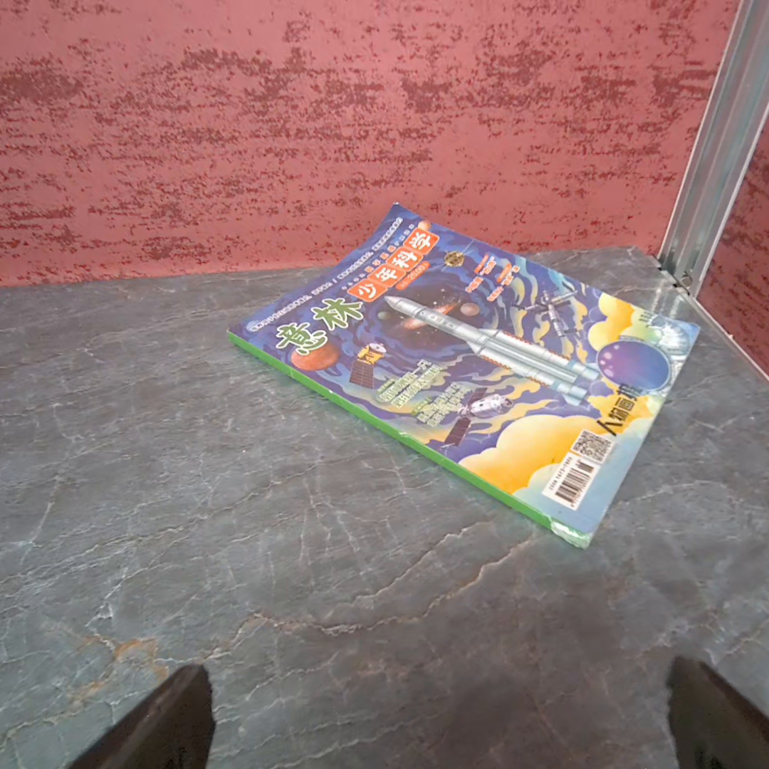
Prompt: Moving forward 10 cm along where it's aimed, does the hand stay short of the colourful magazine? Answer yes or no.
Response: yes

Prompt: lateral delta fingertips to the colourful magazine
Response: 2.0 cm right

